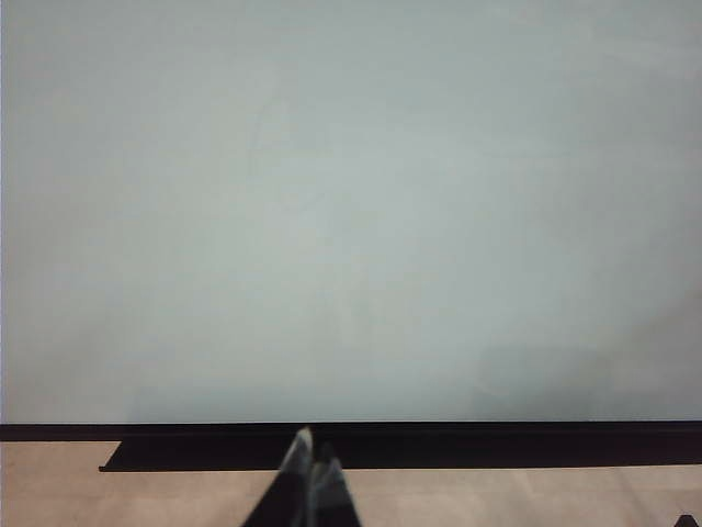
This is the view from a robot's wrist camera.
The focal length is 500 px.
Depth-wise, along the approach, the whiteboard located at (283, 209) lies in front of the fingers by 34.6 centimetres.
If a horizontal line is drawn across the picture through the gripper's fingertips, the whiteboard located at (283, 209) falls above it.
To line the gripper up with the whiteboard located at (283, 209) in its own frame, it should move 6.3 centimetres to the left and 9.2 centimetres down.
